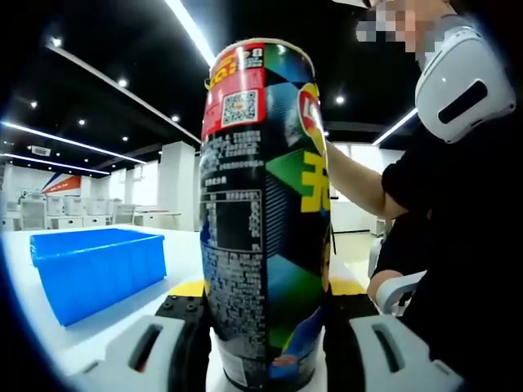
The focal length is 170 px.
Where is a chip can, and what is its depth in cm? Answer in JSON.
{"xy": [263, 212], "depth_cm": 5.6}
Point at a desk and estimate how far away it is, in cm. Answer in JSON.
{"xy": [184, 253], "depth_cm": 39.2}
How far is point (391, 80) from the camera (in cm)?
186.0
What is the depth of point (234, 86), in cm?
6.0
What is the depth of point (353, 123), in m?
3.518
